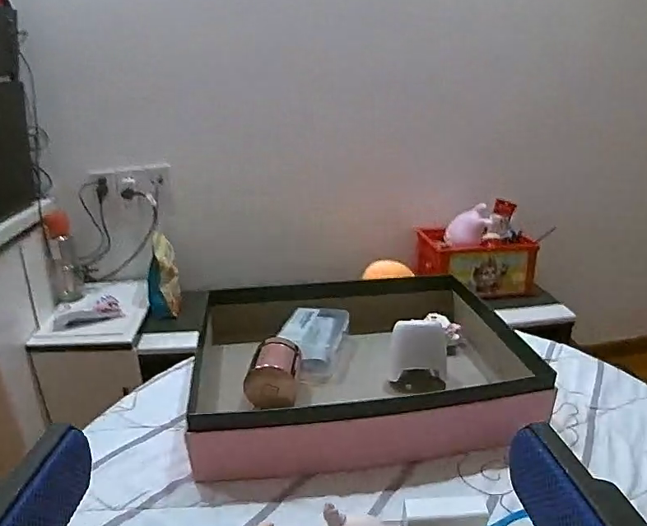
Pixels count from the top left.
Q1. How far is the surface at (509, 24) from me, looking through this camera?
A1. The surface at (509, 24) appears at a camera distance of 1.39 m.

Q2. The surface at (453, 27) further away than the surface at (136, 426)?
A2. yes

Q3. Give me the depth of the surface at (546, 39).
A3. The depth of the surface at (546, 39) is 1.42 m.

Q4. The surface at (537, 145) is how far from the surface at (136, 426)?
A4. The surface at (136, 426) and the surface at (537, 145) are 1.51 m apart.

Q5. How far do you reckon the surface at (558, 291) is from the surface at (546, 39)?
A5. The actual distance between the surface at (558, 291) and the surface at (546, 39) is close to 0.88 m.

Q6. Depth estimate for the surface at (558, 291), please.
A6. The z-distance from the camera to the surface at (558, 291) is 1.70 m.

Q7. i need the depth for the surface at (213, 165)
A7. Along the camera's viewing axis, the surface at (213, 165) is 1.42 m out.

